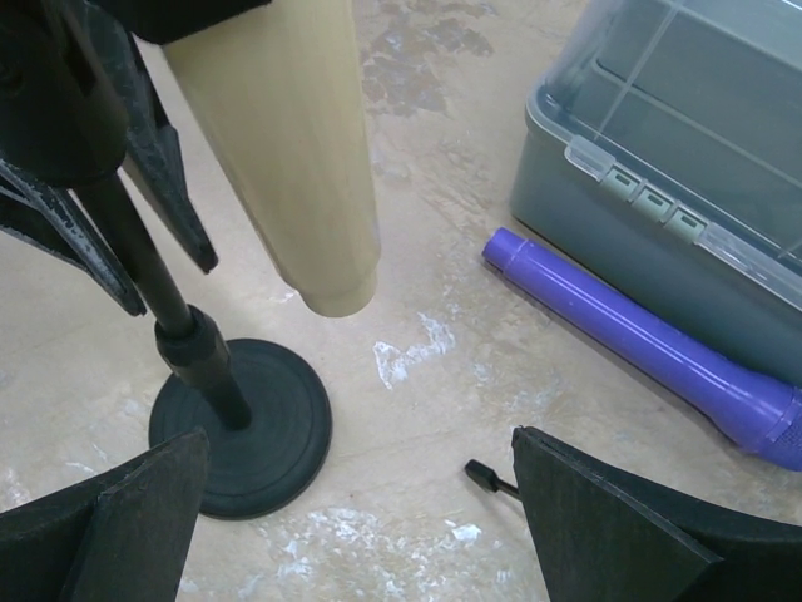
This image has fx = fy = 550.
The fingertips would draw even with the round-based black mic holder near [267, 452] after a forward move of 96 mm.
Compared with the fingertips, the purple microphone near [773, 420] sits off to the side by 236 mm to the right.
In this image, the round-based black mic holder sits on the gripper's left.
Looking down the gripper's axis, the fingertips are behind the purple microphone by 97 mm.
